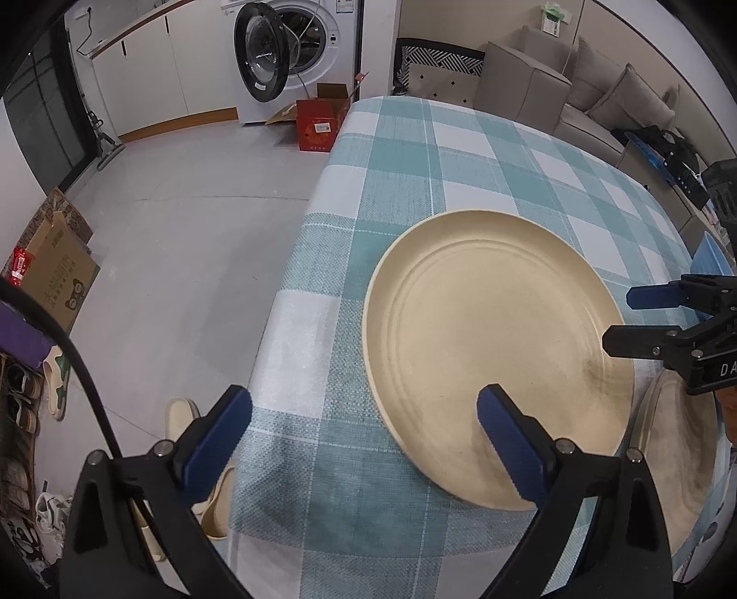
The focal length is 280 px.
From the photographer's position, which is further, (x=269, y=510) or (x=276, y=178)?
(x=276, y=178)

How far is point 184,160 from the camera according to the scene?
3.421ft

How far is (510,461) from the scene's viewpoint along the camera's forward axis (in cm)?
8.0

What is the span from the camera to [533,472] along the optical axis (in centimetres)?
6.4

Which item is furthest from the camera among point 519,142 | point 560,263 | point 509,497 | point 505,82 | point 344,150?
point 505,82

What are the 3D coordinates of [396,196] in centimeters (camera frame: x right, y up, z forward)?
(2.6, 9.3, 22.9)

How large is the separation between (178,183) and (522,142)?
1.26m

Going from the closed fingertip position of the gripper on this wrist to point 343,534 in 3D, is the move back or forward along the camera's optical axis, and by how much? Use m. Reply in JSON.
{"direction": "back", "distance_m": 0.021}

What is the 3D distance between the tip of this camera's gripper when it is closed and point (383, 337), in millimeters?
29

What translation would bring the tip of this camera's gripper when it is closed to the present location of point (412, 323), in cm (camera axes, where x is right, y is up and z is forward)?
(2.6, 2.5, 3.1)

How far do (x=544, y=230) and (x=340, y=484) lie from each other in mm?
222

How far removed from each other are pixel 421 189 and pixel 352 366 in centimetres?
17.1

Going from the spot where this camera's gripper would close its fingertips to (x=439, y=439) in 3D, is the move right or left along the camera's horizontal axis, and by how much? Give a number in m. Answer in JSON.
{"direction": "right", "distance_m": 0.038}

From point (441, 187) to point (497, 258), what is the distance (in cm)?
9.4

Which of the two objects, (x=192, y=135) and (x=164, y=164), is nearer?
(x=164, y=164)

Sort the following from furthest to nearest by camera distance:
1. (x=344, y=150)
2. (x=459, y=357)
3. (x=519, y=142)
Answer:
(x=519, y=142) → (x=344, y=150) → (x=459, y=357)

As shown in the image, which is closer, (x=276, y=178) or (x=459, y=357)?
(x=459, y=357)

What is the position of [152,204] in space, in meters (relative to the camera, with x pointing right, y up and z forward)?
(-0.910, 0.432, 0.886)

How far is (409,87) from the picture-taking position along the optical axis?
4.396ft

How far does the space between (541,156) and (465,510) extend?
1.401 feet

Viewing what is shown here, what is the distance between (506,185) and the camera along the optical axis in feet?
0.84

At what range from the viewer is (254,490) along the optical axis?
4.60 inches

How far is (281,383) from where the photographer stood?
14.8 centimetres

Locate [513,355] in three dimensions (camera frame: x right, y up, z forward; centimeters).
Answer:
(9.3, -3.1, 16.0)

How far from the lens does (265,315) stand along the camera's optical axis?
690 millimetres

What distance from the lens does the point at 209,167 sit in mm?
998

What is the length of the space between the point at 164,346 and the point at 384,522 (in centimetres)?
75.5
